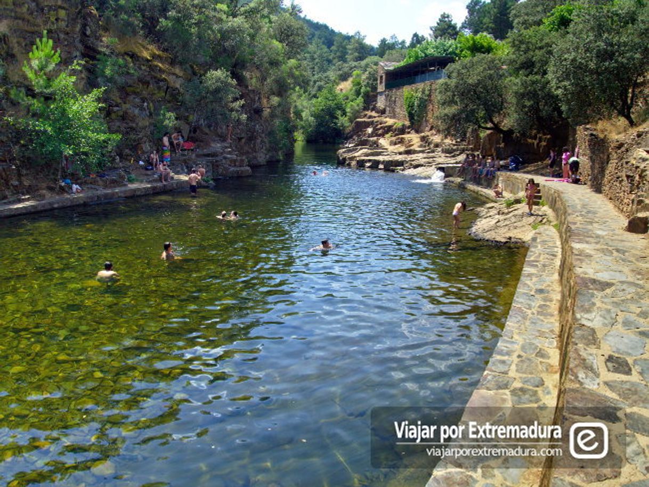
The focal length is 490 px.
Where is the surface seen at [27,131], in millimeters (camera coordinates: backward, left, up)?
(-23688, 14469, 5473)

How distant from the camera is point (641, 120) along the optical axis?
2178cm

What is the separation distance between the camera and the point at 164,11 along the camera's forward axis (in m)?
39.0

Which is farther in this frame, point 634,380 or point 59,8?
point 59,8

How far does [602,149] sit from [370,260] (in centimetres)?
1178

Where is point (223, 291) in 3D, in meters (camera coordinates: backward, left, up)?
(-12.64, 2.63, -1.26)

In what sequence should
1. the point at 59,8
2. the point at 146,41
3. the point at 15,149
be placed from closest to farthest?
1. the point at 15,149
2. the point at 59,8
3. the point at 146,41

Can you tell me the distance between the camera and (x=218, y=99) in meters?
38.2

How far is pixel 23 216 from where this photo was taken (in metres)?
21.5

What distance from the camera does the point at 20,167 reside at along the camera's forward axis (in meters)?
23.6

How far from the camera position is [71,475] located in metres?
5.94

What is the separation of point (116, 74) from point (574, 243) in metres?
30.0

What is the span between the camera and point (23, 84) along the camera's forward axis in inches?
992

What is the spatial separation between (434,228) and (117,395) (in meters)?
15.7

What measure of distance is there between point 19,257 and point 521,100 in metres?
30.5

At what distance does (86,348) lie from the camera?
9312 millimetres

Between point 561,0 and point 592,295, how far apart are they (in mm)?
73187

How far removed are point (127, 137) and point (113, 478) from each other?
2982 centimetres

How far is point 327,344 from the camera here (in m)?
9.65

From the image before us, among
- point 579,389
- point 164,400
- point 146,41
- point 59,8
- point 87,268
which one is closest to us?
point 579,389

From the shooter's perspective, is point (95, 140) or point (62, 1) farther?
point (62, 1)

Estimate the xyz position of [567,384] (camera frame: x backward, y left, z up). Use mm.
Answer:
(-5445, -2723, -1581)
